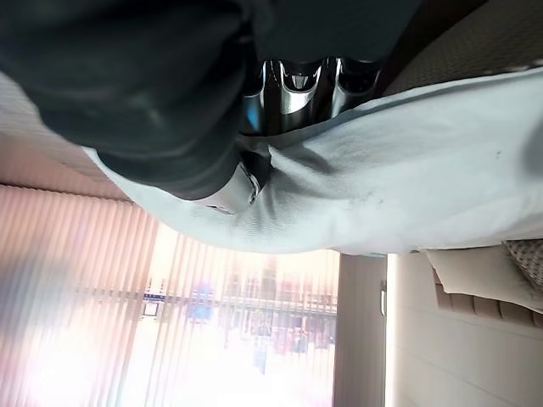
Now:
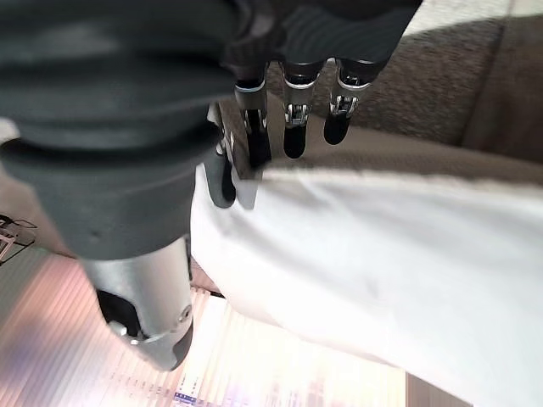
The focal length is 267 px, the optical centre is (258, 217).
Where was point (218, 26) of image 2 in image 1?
on the gripper
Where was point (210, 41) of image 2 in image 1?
on the gripper
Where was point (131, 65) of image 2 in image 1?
on the gripper
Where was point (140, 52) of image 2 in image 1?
on the gripper
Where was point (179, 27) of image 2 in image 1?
on the gripper
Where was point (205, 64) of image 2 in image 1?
on the gripper
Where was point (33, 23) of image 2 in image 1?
on the gripper
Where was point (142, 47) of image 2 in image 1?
on the gripper
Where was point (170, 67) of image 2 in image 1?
on the gripper
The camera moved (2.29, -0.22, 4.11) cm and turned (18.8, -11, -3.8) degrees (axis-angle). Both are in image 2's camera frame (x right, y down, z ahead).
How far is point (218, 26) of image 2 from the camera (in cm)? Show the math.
In image 1: it moves with the camera, so can't triangulate
Depth by eye ≈ 7.3 cm
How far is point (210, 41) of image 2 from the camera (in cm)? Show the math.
In image 1: it moves with the camera, so can't triangulate
Depth by eye ≈ 7.3 cm
